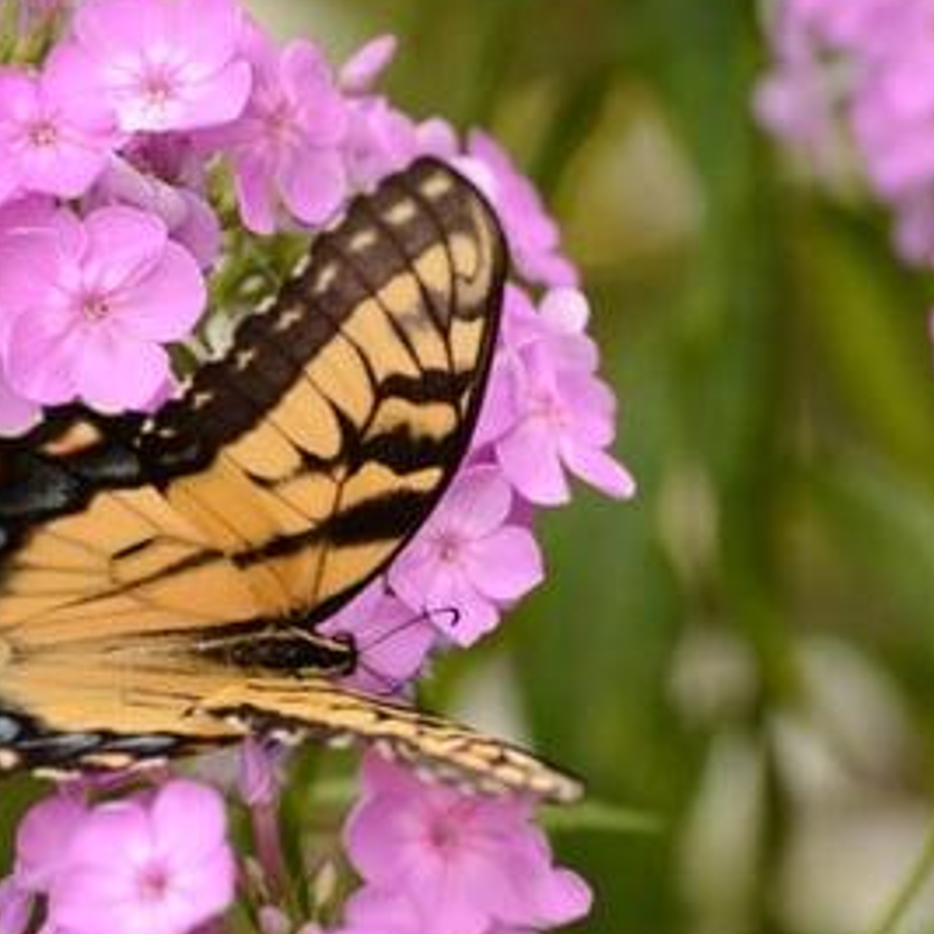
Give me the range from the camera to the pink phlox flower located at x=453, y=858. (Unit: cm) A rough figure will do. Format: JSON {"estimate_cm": 46}
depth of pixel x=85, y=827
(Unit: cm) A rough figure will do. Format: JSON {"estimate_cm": 45}
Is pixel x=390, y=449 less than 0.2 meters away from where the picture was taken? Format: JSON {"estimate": false}
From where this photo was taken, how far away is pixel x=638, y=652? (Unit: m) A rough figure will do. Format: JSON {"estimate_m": 0.67}
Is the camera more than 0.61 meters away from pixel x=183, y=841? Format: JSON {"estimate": false}
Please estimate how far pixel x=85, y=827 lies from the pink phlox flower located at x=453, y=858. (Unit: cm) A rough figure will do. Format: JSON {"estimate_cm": 4}
